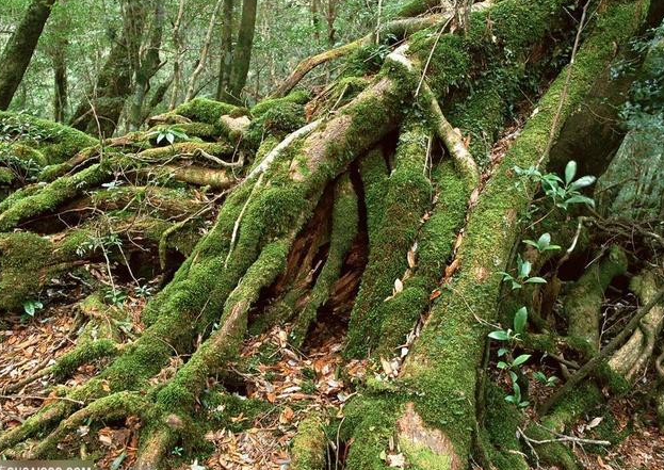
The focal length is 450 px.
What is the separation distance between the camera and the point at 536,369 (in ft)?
15.5

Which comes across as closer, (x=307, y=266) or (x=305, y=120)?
(x=307, y=266)

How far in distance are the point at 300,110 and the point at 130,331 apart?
115 inches

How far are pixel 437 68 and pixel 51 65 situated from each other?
1254cm

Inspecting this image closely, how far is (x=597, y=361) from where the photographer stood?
363 centimetres

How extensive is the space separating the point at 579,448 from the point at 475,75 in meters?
3.79

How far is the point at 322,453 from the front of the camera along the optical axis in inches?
108

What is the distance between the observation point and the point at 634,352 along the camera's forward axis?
4.94 metres

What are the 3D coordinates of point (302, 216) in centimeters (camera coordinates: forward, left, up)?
(397, 27, 16)

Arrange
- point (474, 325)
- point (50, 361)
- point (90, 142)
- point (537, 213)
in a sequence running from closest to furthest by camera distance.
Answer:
point (474, 325), point (50, 361), point (537, 213), point (90, 142)

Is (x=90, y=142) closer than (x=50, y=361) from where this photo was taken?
No

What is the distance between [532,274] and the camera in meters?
4.66

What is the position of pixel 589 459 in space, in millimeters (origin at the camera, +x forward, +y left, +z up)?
(4001, -2261, -1970)

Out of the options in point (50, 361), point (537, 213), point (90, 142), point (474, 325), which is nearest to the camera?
point (474, 325)

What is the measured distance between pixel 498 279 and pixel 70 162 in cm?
504

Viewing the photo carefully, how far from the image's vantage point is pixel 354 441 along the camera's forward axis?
268 cm

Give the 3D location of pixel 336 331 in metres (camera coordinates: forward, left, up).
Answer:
(4.12, -0.04, -0.89)

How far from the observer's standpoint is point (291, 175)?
402 centimetres

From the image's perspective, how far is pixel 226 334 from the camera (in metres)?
3.34

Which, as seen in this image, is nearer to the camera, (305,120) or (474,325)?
(474,325)

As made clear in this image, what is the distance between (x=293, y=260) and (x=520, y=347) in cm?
231

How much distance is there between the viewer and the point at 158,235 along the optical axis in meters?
4.65

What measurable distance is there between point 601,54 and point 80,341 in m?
5.83
